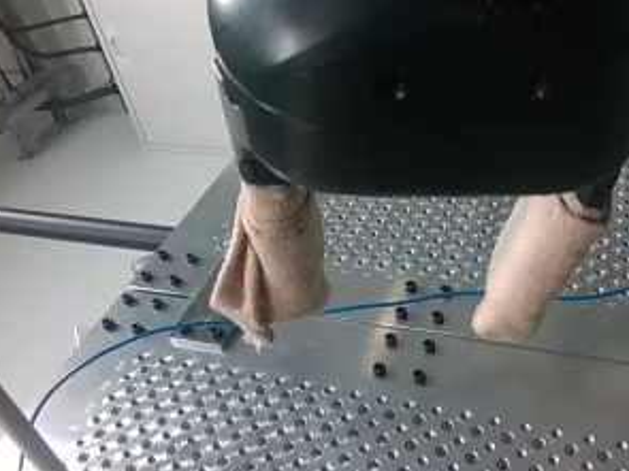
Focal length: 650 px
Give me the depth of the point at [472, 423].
42.4 centimetres.

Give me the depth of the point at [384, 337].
49.4 centimetres.

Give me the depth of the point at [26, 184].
214.4 centimetres.

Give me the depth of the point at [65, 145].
230.0 centimetres.

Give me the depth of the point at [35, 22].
228.4 centimetres.

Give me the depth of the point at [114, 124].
236.0 centimetres.

